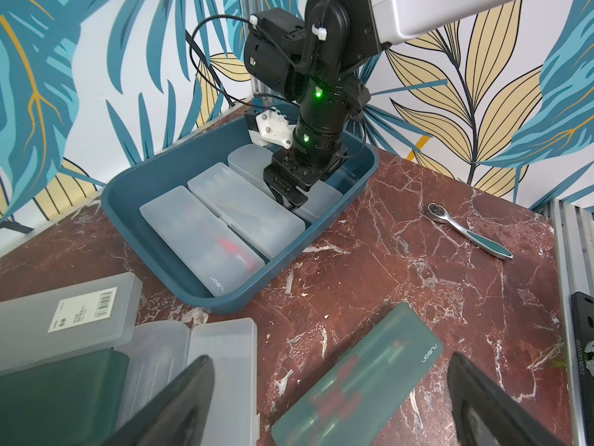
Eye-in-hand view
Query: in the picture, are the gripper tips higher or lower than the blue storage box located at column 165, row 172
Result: lower
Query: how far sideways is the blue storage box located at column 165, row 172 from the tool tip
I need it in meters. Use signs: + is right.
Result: -0.250
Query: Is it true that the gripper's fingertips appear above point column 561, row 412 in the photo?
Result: yes
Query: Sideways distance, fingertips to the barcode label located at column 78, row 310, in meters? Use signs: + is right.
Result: -0.265
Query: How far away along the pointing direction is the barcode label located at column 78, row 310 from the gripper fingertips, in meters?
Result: 0.133
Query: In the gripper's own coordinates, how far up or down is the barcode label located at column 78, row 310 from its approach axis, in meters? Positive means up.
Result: -0.110
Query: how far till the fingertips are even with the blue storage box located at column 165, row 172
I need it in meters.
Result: 0.308
